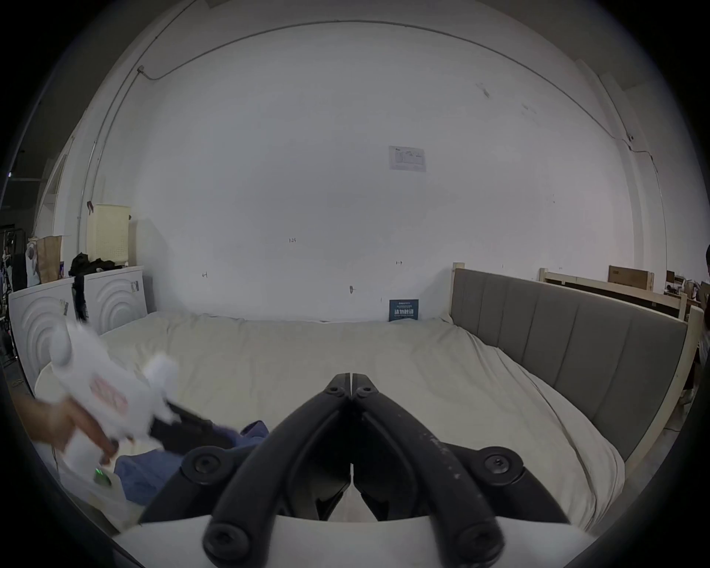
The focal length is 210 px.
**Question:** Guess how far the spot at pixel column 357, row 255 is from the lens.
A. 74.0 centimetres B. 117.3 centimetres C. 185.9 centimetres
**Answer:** B.

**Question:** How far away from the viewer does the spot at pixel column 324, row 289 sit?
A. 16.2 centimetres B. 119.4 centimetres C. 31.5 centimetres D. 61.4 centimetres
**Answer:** B.

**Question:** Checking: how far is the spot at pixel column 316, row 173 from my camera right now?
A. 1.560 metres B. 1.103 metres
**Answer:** B.

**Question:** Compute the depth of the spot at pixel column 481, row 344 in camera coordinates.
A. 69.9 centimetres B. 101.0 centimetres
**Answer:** A.

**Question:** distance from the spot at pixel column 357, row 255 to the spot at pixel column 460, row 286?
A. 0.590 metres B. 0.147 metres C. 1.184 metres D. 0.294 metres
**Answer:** A.

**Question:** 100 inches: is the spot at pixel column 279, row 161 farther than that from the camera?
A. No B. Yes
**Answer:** A.

